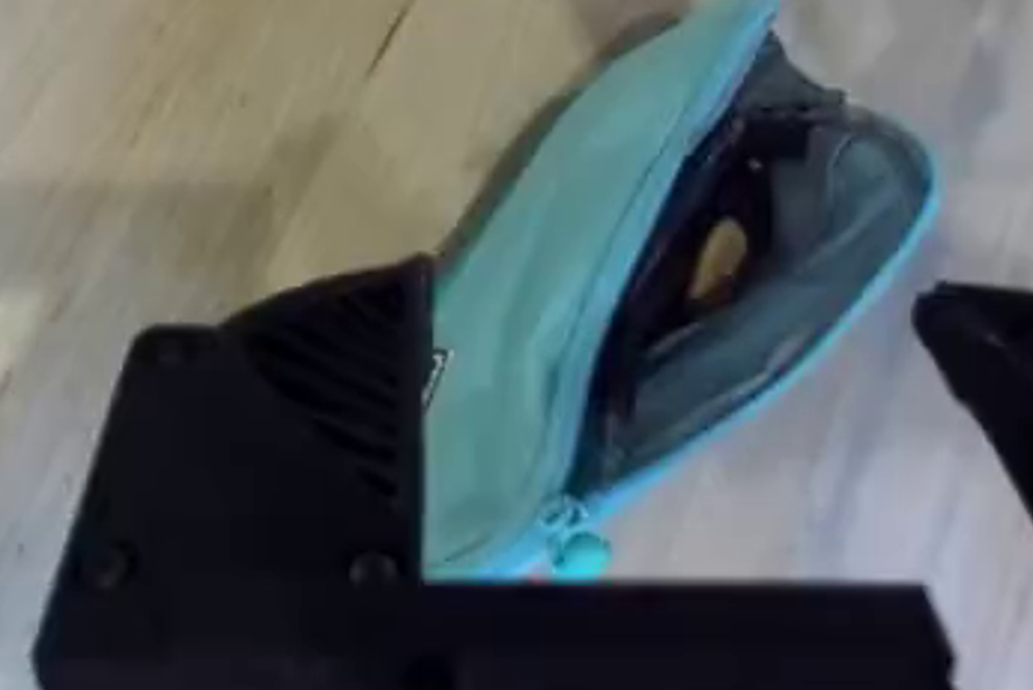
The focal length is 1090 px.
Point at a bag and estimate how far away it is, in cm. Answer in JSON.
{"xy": [706, 222], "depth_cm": 39.1}
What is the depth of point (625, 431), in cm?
31.2
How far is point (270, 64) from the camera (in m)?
0.39
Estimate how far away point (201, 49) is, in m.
0.38
